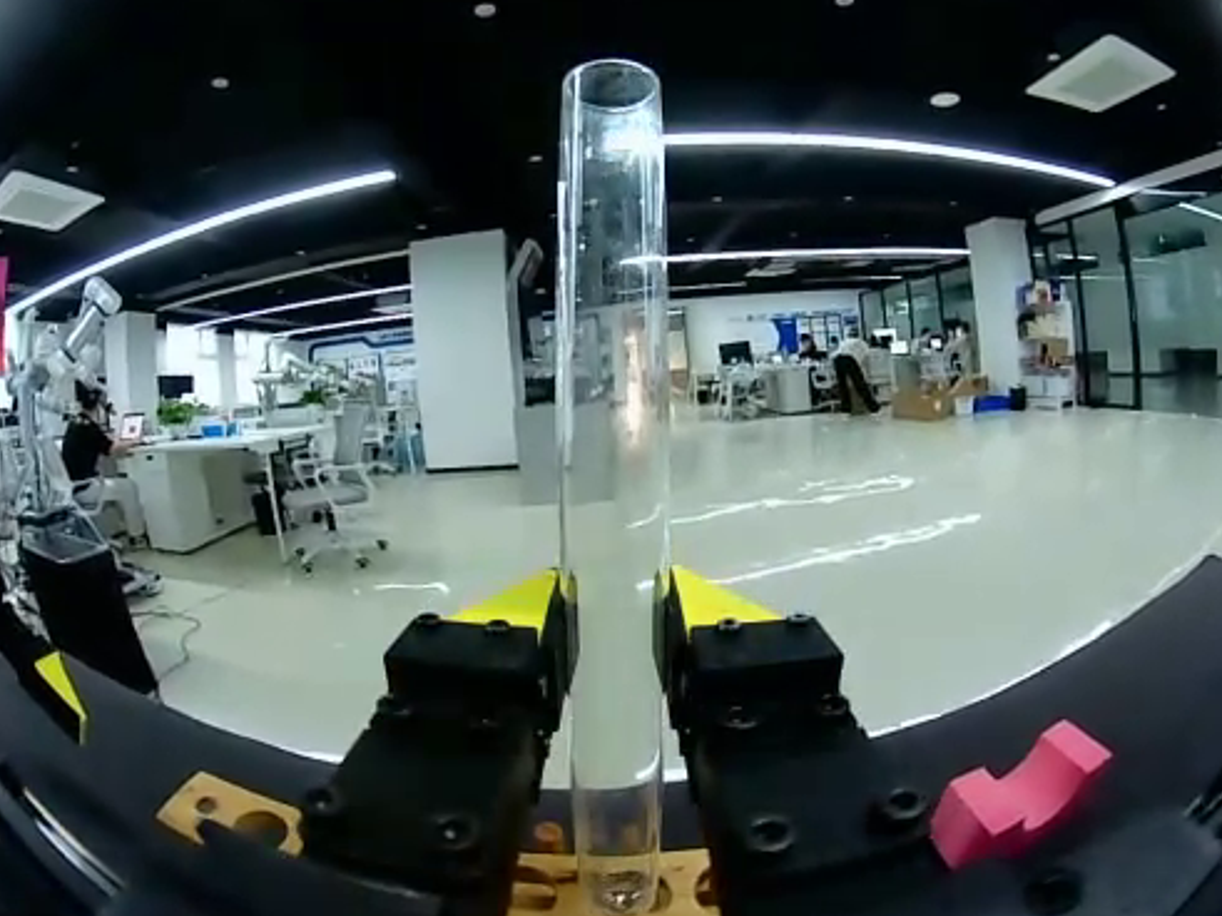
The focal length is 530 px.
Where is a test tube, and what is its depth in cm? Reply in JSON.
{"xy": [608, 182], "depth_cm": 10.7}
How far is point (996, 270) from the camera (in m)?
4.99
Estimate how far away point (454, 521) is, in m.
3.36
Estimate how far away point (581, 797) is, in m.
0.10
